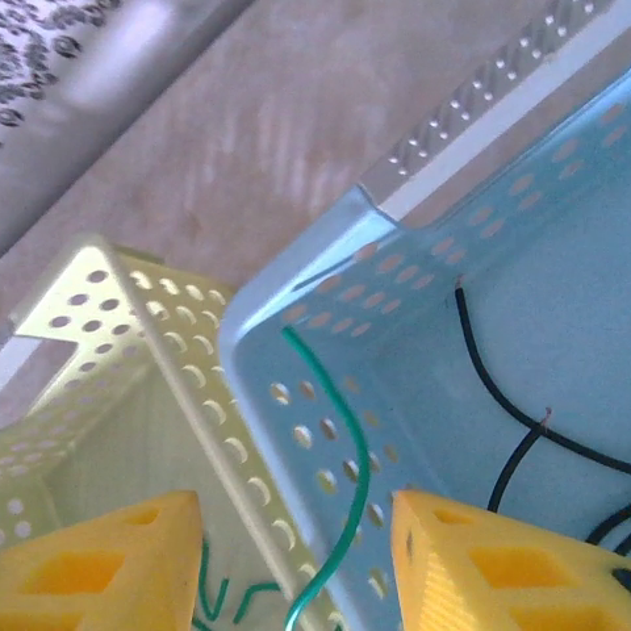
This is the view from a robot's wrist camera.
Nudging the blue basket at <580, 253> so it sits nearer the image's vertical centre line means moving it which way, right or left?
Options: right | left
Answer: left
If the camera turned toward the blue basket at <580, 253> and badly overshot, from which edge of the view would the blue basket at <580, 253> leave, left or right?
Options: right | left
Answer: left
